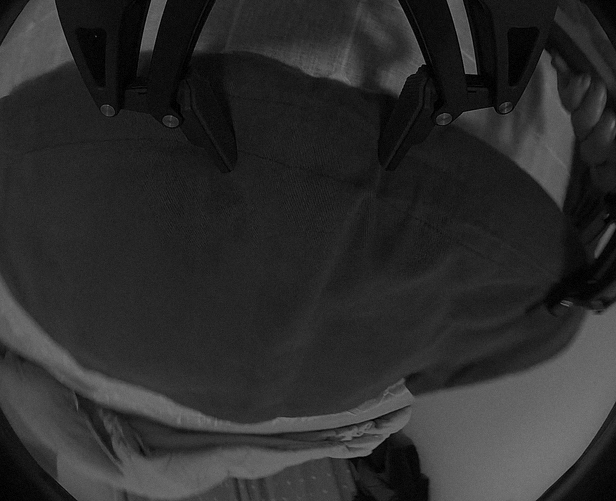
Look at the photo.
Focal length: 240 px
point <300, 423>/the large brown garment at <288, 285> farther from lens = point <300, 423>
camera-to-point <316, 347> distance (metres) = 0.158
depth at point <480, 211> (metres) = 0.121
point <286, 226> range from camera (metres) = 0.115
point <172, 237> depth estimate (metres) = 0.110
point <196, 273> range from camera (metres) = 0.121
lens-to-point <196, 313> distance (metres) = 0.131
